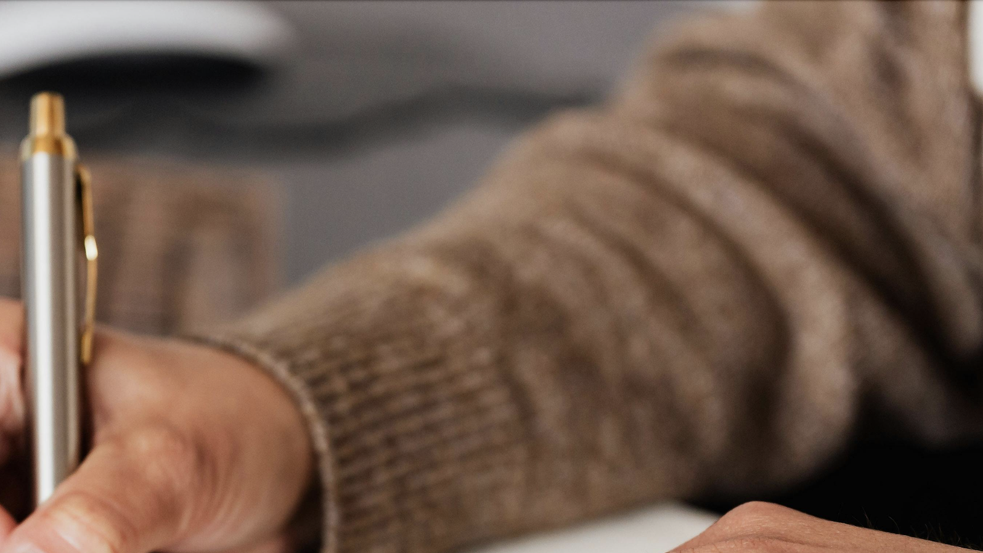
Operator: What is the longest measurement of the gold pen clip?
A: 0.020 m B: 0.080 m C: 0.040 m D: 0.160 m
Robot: C
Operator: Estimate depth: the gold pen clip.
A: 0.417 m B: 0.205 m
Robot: A
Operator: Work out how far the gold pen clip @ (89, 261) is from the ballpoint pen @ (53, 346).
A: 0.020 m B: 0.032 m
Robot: A
